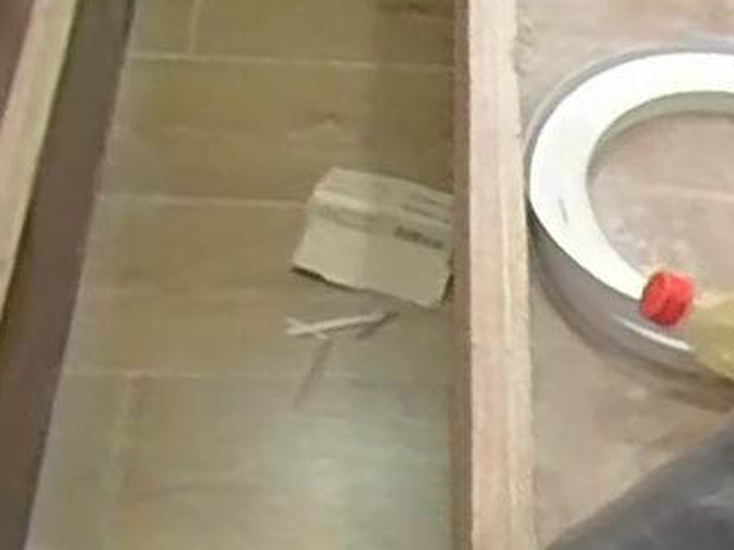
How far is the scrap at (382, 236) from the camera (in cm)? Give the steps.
Opposite edges: (306, 214), (451, 253)
Actual size ~ 14.4 cm
Size in the image = sqrt((451 - 306)**2 + (253 - 214)**2) = 150 px
Focal length ~ 1320 px
Depth = focal length * actual size / size in the image = 1320 * 14.4 / 150 = 126.7 cm
